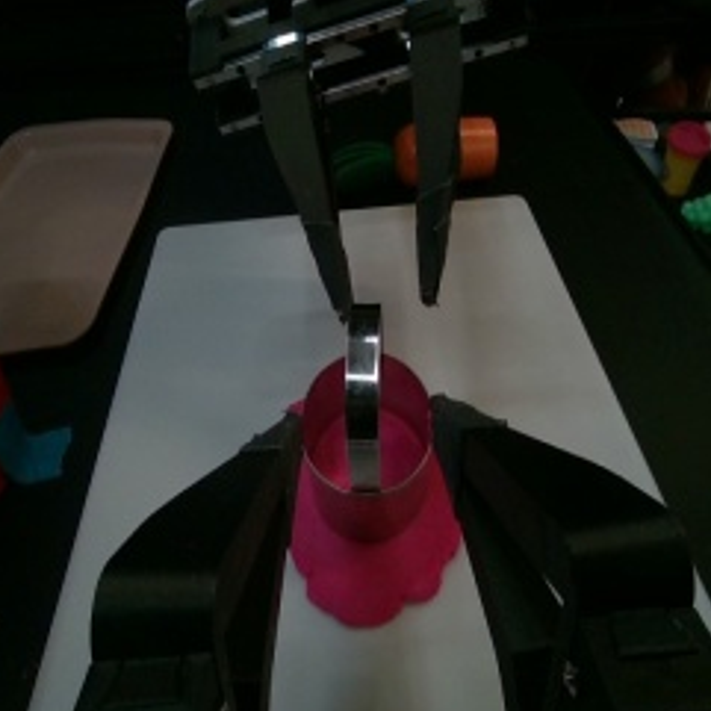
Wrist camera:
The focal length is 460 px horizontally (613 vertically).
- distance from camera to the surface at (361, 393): 15.4 cm
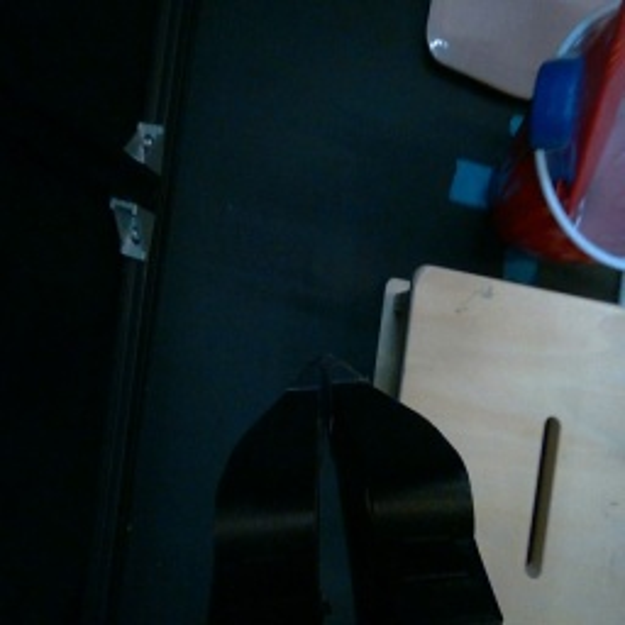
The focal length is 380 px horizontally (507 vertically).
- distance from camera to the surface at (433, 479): 7.3 cm
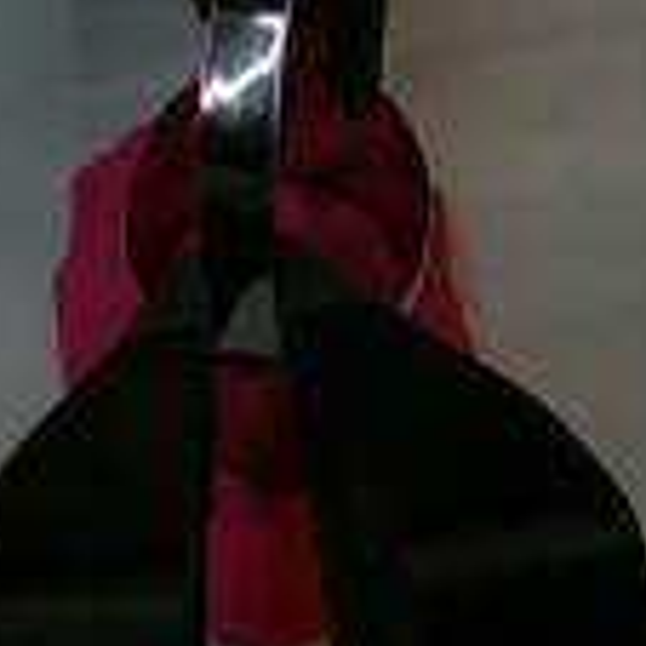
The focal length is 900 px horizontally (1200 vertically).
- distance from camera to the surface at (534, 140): 20.2 cm
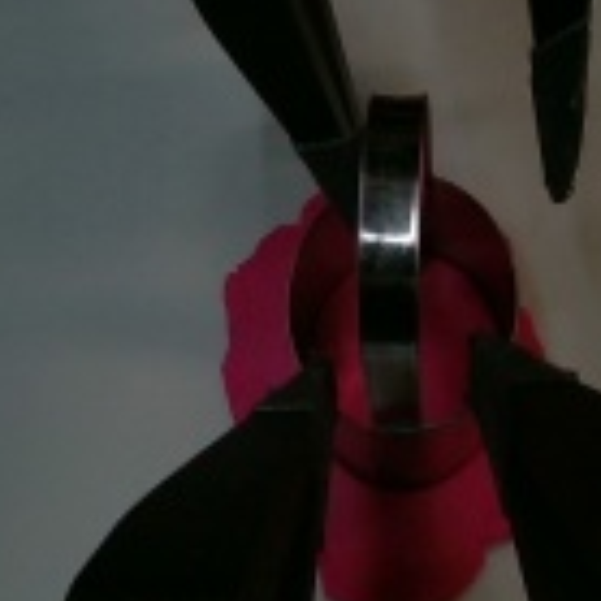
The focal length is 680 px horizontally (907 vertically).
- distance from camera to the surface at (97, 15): 26.3 cm
